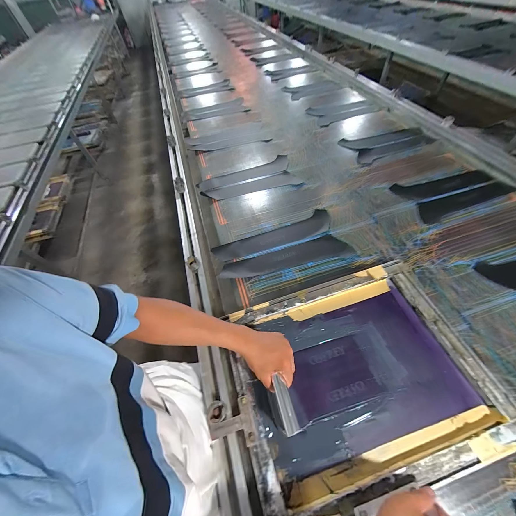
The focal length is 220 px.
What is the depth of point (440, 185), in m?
0.864
